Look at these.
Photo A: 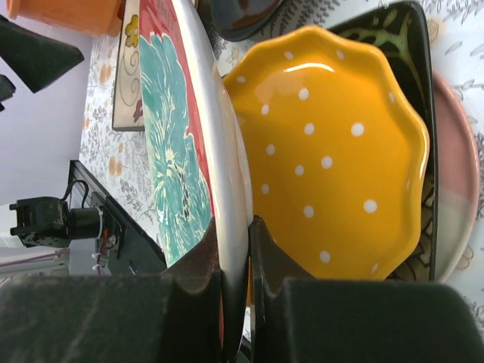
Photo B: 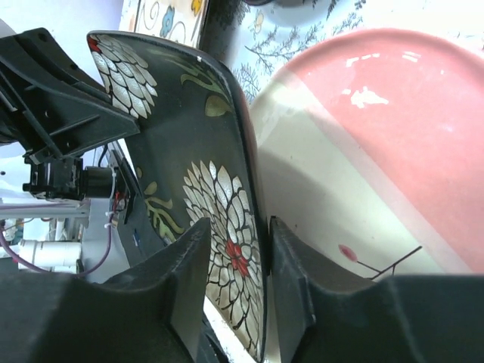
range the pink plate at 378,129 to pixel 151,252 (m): 0.36
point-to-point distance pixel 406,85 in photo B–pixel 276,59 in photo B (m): 0.11
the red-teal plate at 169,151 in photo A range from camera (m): 0.24
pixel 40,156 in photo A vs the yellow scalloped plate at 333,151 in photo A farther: pixel 40,156 in photo A
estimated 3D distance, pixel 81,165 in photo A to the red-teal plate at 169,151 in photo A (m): 0.65
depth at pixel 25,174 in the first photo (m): 0.76
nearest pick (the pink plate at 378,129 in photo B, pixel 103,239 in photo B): pink plate at 378,129 in photo B
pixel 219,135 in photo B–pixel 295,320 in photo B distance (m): 0.10
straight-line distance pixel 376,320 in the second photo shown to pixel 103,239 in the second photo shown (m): 0.75
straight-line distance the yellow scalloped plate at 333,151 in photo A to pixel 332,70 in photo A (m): 0.05
